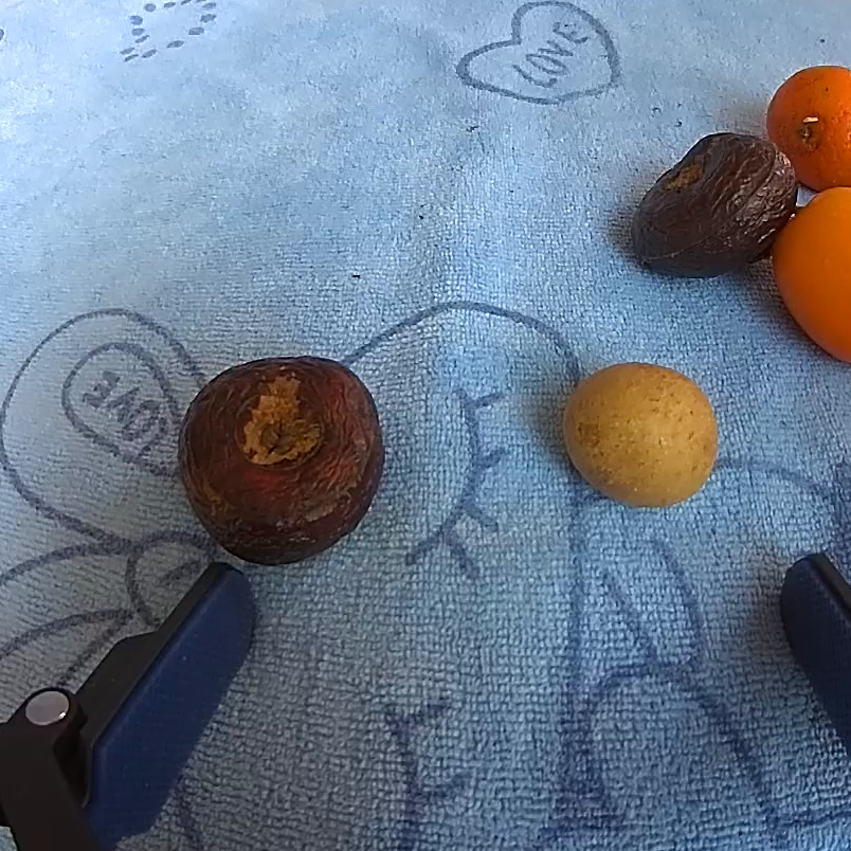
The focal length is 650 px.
Which horizontal direction in the frame leads the yellowish round fruit at pixel [638, 426] to the dark fruit at pixel [279, 454]?
Left.
Does the yellowish round fruit at pixel [638, 426] measure over 4.4cm across? (yes/no)
No.
